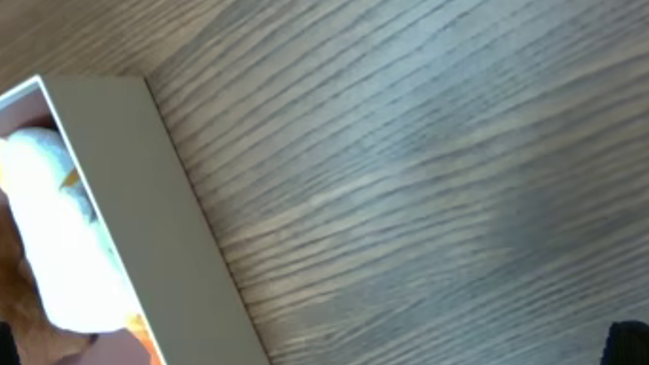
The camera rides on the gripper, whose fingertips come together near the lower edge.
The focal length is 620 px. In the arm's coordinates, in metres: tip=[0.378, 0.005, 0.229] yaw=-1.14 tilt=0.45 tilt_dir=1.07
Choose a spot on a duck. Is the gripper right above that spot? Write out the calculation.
Duck: pixel (61, 239)
Where the gripper would land: (427, 167)
Offset right in the picture: about -0.180 m
Offset up in the picture: about -0.038 m
Picture right, in the arm's axes = (cos(yaw), sin(yaw)) = (cos(-1.14), sin(-1.14)) = (0.418, -0.909)
Picture up, in the arm's axes = (-sin(yaw), cos(yaw)) = (0.909, 0.418)
Move = offset right * picture right + offset up * picture up = -0.180 * (0.418, -0.909) + (-0.038) * (0.909, 0.418) = (-0.110, 0.148) m
Goal = tip + move = (0.378, 0.005) + (-0.110, 0.148) = (0.268, 0.153) m
Length of the move = sqrt((-0.110)^2 + 0.148^2) = 0.184 m
Lined up (within 0.02 m)? 0.184 >= 0.02, so no
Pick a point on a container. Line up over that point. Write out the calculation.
Container: pixel (163, 239)
Where the gripper would land: (427, 167)
Offset right in the picture: about -0.129 m
Offset up in the picture: about -0.036 m
Picture right, in the arm's axes = (cos(yaw), sin(yaw)) = (cos(-1.14), sin(-1.14)) = (0.418, -0.909)
Picture up, in the arm's axes = (-sin(yaw), cos(yaw)) = (0.909, 0.418)
Move = offset right * picture right + offset up * picture up = -0.129 * (0.418, -0.909) + (-0.036) * (0.909, 0.418) = (-0.087, 0.102) m
Goal = tip + move = (0.378, 0.005) + (-0.087, 0.102) = (0.291, 0.107) m
Length of the move = sqrt((-0.087)^2 + 0.102^2) = 0.134 m
Lined up before the move (within 0.02 m)? 0.134 >= 0.02, so no
